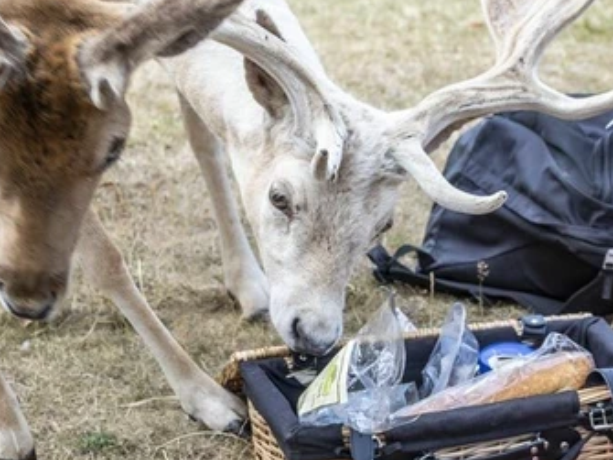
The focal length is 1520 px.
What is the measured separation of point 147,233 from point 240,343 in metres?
0.96

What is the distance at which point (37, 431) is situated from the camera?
166 inches

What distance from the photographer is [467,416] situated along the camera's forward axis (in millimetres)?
3611

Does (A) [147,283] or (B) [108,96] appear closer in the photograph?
(B) [108,96]

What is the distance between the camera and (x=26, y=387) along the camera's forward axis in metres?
4.47

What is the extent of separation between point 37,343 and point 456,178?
154 centimetres

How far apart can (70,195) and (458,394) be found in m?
1.13

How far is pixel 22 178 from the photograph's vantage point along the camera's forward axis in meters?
3.27

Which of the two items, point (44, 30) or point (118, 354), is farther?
point (118, 354)

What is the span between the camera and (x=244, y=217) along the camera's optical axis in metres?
5.86

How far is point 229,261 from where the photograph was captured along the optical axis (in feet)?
16.9

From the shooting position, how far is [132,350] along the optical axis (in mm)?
4706

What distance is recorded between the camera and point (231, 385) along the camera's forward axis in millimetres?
4294

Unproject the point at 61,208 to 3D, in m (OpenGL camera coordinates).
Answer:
(-0.54, 0.05, -3.34)

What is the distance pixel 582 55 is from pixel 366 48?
3.54 ft

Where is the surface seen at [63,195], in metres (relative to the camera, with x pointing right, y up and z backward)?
(-0.53, 0.08, -3.31)

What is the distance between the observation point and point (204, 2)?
318 cm

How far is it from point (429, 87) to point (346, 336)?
2.61m

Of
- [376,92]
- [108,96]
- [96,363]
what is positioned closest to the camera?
[108,96]

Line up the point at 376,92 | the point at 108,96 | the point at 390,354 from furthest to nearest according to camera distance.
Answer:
the point at 376,92 > the point at 390,354 > the point at 108,96

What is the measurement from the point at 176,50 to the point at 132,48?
0.14 meters

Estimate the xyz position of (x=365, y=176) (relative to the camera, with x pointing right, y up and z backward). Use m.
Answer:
(0.16, 0.14, -4.02)

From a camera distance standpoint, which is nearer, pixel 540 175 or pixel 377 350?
pixel 377 350
